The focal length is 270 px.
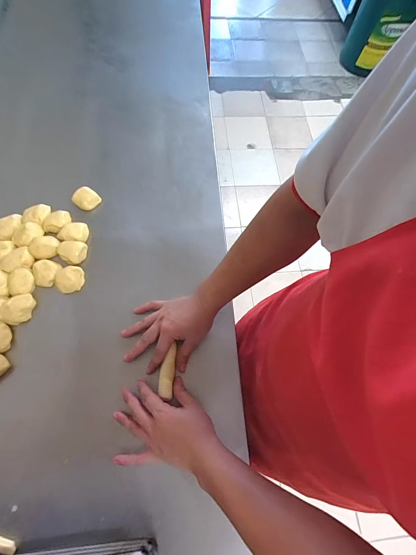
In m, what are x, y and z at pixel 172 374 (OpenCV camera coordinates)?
(-0.062, 0.169, 0.467)

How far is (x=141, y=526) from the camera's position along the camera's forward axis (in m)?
0.40

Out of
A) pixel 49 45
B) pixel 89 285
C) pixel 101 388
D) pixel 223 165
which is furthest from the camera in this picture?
pixel 223 165

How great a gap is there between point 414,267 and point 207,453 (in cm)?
34.3

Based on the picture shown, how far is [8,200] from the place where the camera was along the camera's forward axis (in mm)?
808

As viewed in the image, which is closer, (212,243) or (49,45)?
(212,243)

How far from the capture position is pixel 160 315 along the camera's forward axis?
475mm

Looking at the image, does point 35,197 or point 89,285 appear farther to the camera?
point 35,197

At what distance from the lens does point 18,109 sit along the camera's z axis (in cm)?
72.2

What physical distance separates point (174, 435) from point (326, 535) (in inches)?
8.04

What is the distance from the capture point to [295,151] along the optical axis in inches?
74.89

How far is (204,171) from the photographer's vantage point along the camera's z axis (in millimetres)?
659

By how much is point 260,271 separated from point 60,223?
433mm

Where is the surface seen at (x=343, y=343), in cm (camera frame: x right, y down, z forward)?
(10.9, 5.3, 21.6)

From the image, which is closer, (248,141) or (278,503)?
(278,503)

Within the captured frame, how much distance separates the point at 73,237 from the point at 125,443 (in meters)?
0.40

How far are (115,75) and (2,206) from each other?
51.2 cm

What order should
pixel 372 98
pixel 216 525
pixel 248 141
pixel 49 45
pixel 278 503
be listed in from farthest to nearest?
pixel 248 141 > pixel 49 45 > pixel 216 525 > pixel 278 503 > pixel 372 98

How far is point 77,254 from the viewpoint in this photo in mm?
545

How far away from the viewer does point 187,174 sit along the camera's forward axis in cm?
64.9

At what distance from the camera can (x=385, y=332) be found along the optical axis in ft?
0.57

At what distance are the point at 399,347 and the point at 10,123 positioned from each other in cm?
94.6

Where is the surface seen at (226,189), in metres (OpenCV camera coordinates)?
(0.119, -0.573, 1.738)
